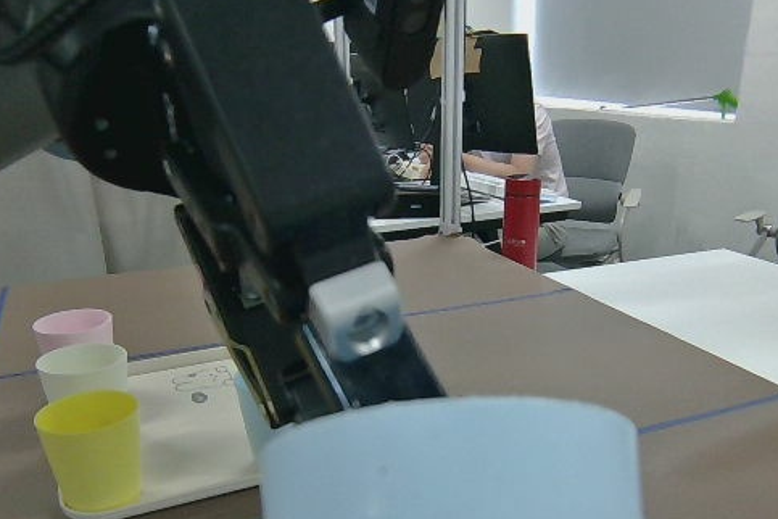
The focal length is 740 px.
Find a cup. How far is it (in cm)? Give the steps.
Location: (87, 442)
Opposite edges: (83, 394), (99, 509)
Span in pixels = sqrt((99 - 83)^2 + (509 - 394)^2) = 116 px
Physical span: about 9.5 cm
Depth = focal length * physical span / span in pixels = 740 * 9.5 / 116 = 60.6 cm
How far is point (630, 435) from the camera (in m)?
0.15
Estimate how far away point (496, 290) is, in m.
1.12
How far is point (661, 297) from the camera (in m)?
1.41
